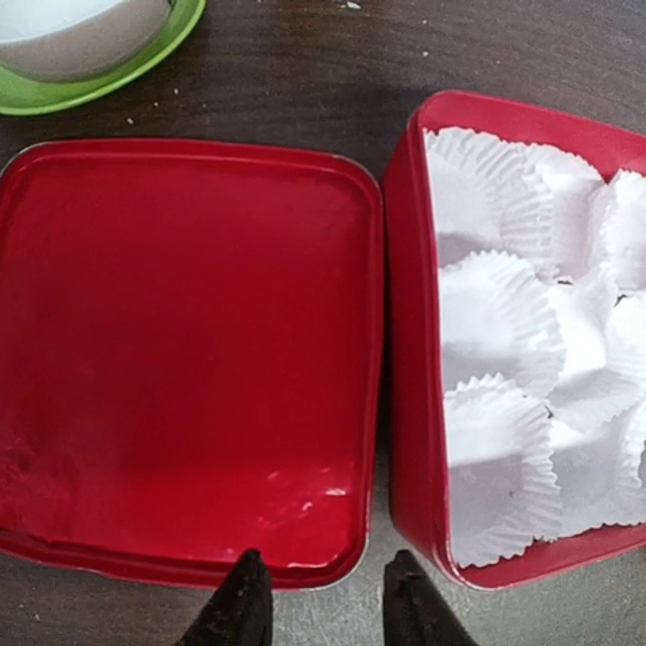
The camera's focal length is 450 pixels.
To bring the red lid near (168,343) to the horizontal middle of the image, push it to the right.
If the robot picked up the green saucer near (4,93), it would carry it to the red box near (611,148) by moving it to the right in the frame.
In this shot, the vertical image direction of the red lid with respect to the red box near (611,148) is down.
